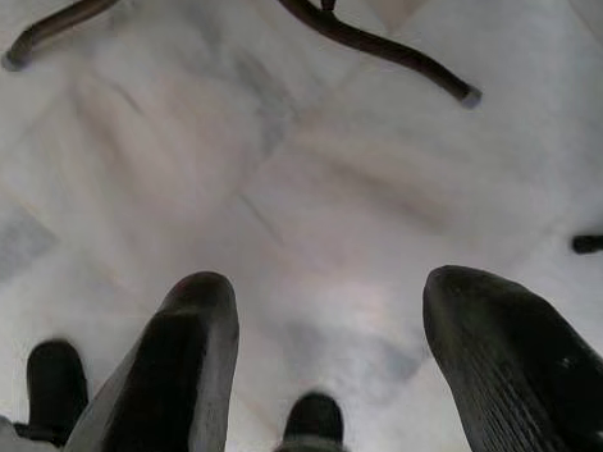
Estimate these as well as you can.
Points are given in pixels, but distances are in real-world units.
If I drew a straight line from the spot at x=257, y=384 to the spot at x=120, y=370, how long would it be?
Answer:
0.598 m
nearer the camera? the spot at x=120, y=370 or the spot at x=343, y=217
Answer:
The spot at x=120, y=370
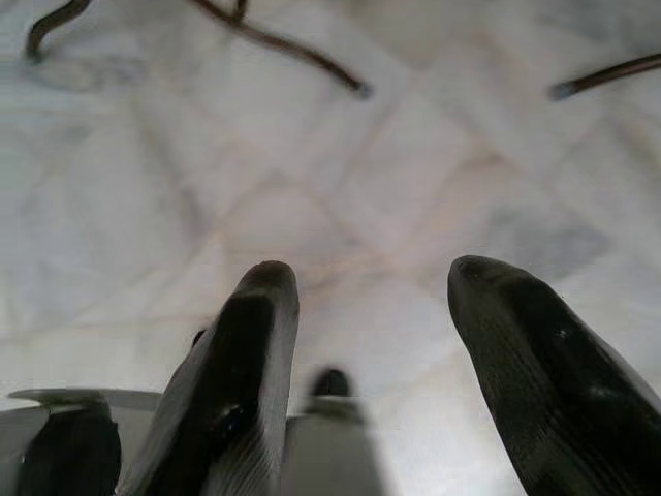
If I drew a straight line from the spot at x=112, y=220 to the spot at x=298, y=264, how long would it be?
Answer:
0.369 m
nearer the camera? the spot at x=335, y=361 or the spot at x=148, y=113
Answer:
The spot at x=335, y=361
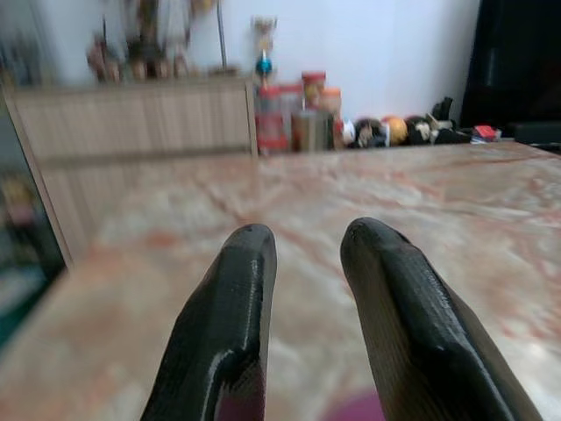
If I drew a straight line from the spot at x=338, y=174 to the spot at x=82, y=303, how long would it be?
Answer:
0.491 m
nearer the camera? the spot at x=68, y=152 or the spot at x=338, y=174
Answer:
The spot at x=338, y=174
